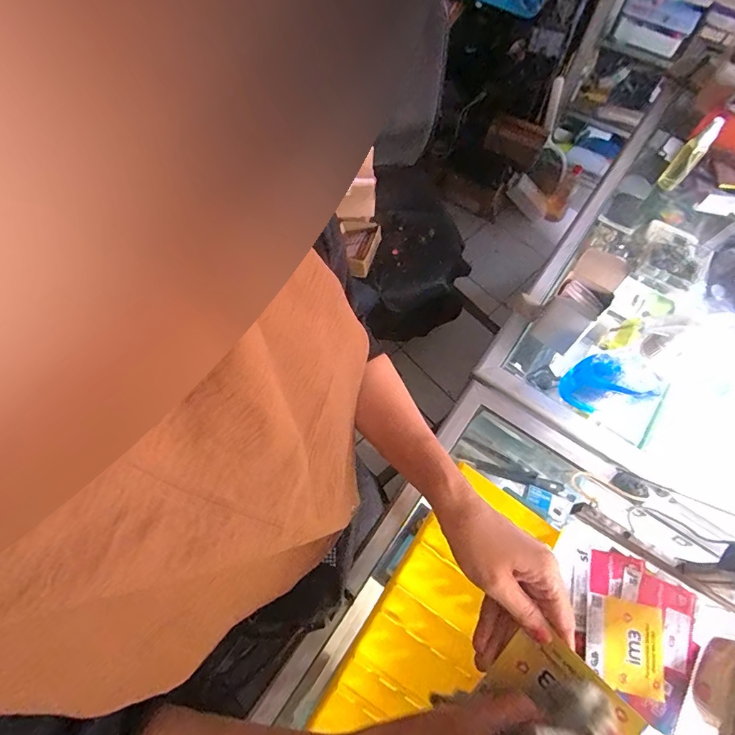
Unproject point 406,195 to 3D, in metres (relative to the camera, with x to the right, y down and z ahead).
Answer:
(0.107, -0.474, 1.185)

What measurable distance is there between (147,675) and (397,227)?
1.128m

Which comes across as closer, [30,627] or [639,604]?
[30,627]

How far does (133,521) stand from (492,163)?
6.009 ft

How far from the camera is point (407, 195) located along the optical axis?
118.5 cm

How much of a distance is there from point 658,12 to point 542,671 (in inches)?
69.49

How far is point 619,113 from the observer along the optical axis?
1.532 m

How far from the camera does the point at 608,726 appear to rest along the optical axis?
272mm

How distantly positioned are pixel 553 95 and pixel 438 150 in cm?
45.3

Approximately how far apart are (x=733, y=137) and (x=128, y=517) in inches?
44.04

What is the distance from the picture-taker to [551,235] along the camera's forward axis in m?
1.865

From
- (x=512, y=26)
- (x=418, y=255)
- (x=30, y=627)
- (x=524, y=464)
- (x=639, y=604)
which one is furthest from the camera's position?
(x=512, y=26)

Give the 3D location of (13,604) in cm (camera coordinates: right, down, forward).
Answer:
(-10.8, 7.2, 13.1)

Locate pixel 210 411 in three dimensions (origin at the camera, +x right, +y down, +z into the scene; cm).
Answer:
(-7.3, 2.0, 19.9)

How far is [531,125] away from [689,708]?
166.2 centimetres

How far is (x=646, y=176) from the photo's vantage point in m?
0.975

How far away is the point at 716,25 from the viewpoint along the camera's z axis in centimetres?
127.2

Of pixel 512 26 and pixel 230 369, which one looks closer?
pixel 230 369

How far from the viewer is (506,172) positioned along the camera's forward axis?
5.518 ft

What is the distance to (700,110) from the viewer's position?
0.877 meters

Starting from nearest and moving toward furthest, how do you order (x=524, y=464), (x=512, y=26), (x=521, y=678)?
(x=521, y=678) < (x=524, y=464) < (x=512, y=26)

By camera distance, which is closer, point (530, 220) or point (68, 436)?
point (68, 436)

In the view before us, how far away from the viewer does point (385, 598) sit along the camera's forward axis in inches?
18.76
